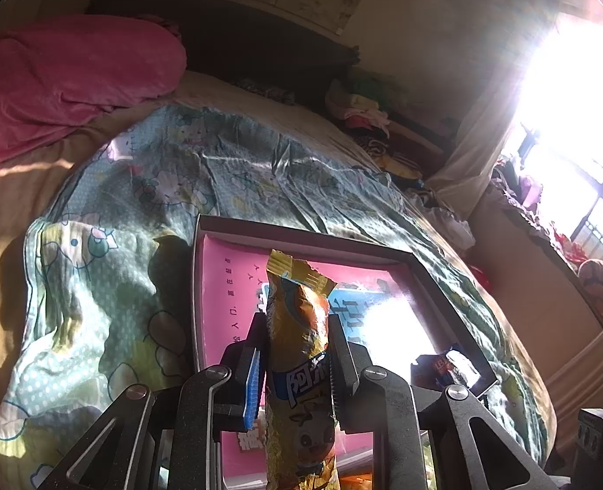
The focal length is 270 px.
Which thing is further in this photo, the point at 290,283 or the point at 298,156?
the point at 298,156

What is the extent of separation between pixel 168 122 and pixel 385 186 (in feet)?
1.800

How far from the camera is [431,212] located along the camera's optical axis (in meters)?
1.443

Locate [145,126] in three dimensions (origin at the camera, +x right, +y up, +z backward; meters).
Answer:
(-0.268, 0.207, -0.378)

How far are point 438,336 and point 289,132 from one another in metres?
0.765

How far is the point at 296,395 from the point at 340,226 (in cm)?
34.2

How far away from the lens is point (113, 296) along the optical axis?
0.161 metres

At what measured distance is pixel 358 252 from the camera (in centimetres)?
34.0

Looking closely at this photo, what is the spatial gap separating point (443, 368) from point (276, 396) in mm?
211

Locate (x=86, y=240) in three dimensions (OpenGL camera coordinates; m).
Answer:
(-0.169, 0.005, -0.163)

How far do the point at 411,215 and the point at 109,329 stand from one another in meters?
0.678

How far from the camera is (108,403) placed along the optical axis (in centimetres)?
10.7

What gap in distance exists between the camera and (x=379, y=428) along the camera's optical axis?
5.3cm

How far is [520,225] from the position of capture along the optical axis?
131.5cm

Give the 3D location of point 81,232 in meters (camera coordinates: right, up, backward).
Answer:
(-0.175, 0.011, -0.163)

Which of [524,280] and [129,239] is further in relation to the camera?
[524,280]

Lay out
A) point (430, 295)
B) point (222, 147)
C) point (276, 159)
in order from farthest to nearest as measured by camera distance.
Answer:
point (276, 159) → point (222, 147) → point (430, 295)

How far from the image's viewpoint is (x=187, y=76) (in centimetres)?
114.5

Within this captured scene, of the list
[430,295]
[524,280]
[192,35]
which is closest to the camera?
[430,295]

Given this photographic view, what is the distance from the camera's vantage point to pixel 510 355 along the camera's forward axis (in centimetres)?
34.7

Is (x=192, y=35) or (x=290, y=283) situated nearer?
(x=290, y=283)

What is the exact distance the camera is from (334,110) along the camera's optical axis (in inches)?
64.76

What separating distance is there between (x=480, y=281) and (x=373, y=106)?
1.263m
